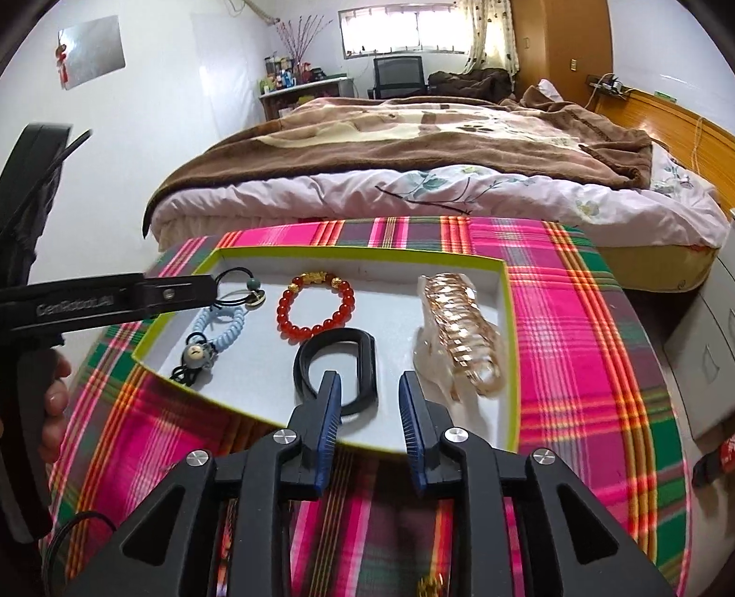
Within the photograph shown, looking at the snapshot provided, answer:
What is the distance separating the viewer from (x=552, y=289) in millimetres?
223

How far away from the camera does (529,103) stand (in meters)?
1.317

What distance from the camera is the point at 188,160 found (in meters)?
1.375

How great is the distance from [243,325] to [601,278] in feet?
1.136

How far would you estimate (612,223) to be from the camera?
45.7 centimetres

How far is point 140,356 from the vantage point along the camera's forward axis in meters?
0.188

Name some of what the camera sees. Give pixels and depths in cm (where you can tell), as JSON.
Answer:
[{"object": "plaid-covered table", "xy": [583, 331], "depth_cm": 18.7}, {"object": "red bead bracelet", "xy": [318, 305]}, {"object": "black band", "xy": [360, 364]}, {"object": "brown blanket", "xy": [441, 132], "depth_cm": 77.4}, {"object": "light blue coil hair tie", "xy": [225, 329]}, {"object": "green-rimmed white tray", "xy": [356, 251], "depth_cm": 24.1}]

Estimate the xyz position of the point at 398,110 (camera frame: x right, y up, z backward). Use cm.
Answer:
(13.3, 81.7, -107.4)

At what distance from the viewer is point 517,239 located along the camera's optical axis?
0.919ft

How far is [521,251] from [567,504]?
0.858 feet

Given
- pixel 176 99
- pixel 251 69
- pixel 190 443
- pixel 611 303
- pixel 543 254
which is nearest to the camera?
pixel 190 443

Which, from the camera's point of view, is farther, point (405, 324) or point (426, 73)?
point (426, 73)

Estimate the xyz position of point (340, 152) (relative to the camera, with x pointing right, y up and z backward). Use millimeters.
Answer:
(-72, 387, -700)

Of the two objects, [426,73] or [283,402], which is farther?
[426,73]

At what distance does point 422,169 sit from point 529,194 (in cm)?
23.8

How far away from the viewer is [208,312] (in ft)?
0.793

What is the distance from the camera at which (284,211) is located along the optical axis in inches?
23.95

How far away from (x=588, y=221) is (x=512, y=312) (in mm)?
512
